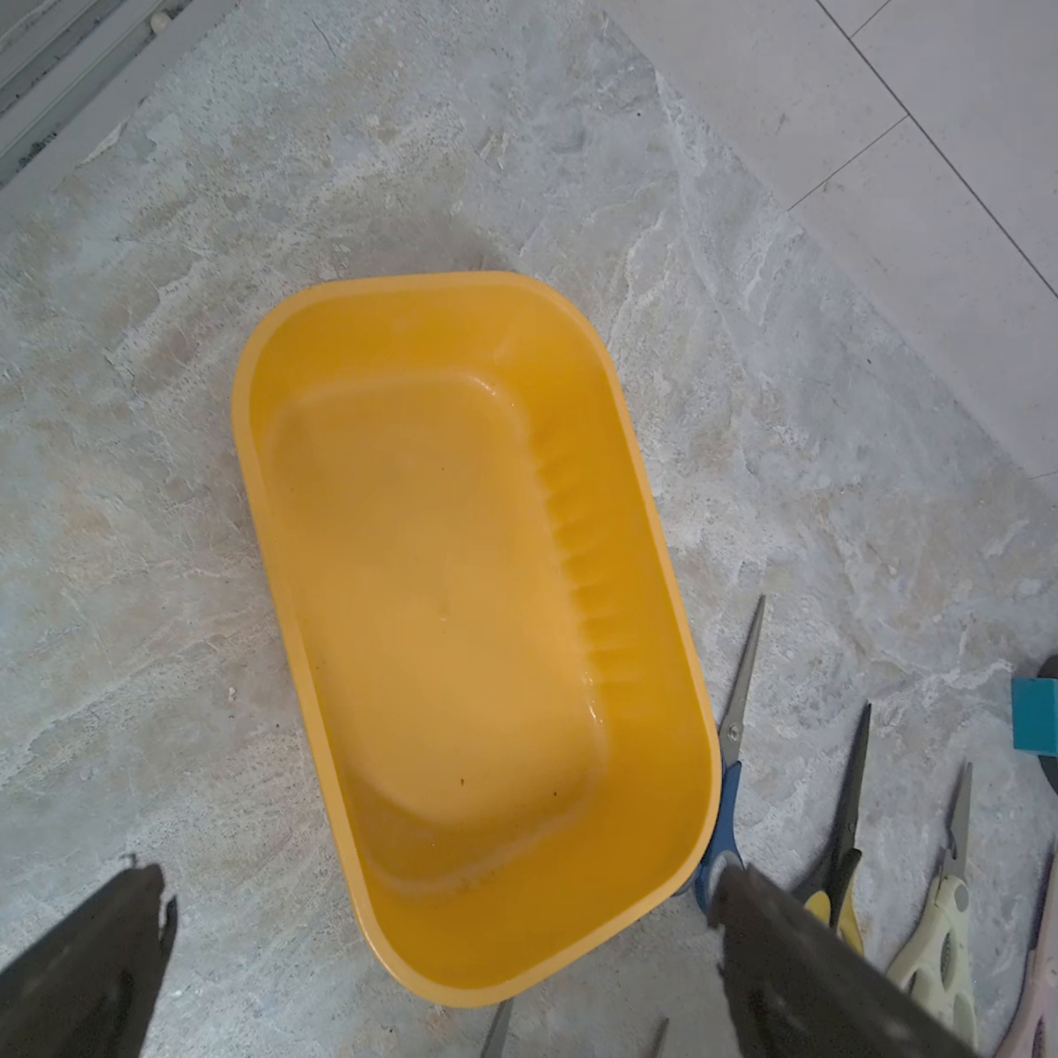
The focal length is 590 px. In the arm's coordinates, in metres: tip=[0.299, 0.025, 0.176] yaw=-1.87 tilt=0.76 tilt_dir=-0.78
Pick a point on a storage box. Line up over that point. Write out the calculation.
Storage box: pixel (620, 587)
Going straight down, the gripper lands at: (286, 760)
Gap right in the picture ≈ 0.139 m
Gap up in the picture ≈ 0.068 m
Picture right, in the arm's axes = (cos(yaw), sin(yaw)) = (cos(-1.87), sin(-1.87)) = (-0.295, -0.956)
Picture up, in the arm's axes = (-sin(yaw), cos(yaw)) = (0.956, -0.295)
Move = gap right * picture right + gap up * picture up = 0.139 * (-0.295, -0.956) + 0.068 * (0.956, -0.295) = (0.024, -0.153) m
Goal = tip + move = (0.299, 0.025) + (0.024, -0.153) = (0.323, -0.128) m
Distance to move = sqrt(0.024^2 + (-0.153)^2) = 0.155 m
Lined up already (within 0.02 m)? 0.155 >= 0.02, so no
